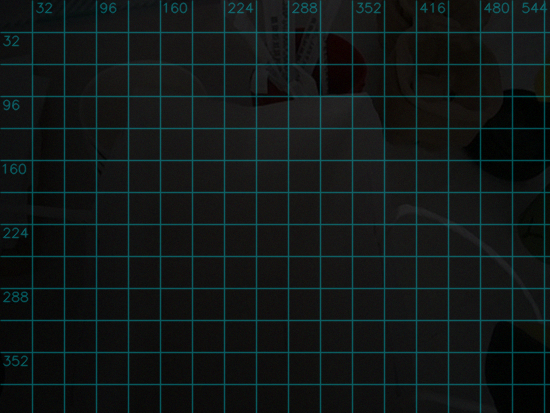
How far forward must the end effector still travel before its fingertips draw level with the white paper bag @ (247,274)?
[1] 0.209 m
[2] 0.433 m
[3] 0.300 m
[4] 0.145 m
[3]
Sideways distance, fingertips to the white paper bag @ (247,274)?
0.007 m right.
